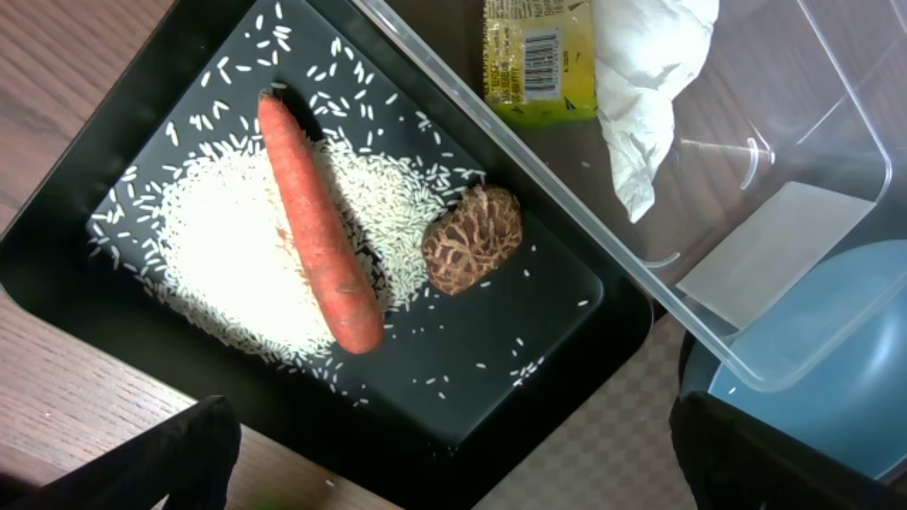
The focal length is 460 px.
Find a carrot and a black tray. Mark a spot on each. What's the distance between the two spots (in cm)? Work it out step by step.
Carrot: pixel (345, 295), depth ≈ 22.9 cm
Black tray: pixel (427, 448), depth ≈ 30.8 cm
Difference across the image ≈ 11.5 cm
Depth difference = 30.8 - 22.9 = 7.9 cm
Total distance = √(difference across the image² + depth difference²) = √(11.5² + 7.9²) = 14.0 cm
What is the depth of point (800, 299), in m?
0.24
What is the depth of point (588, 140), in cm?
25.7
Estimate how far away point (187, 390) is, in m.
0.22
